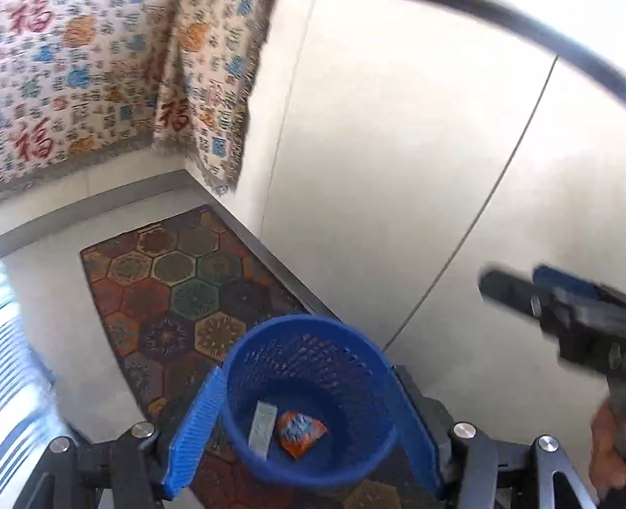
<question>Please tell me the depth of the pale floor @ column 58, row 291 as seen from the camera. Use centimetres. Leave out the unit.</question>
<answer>61.9</answer>
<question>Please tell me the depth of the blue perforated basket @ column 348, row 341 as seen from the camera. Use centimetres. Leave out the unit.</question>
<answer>44.7</answer>
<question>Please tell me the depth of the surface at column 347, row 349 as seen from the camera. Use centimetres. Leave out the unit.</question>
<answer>45.3</answer>
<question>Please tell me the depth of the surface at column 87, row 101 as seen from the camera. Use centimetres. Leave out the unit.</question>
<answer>57.8</answer>
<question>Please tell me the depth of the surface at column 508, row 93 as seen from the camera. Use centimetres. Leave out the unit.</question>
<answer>28.7</answer>
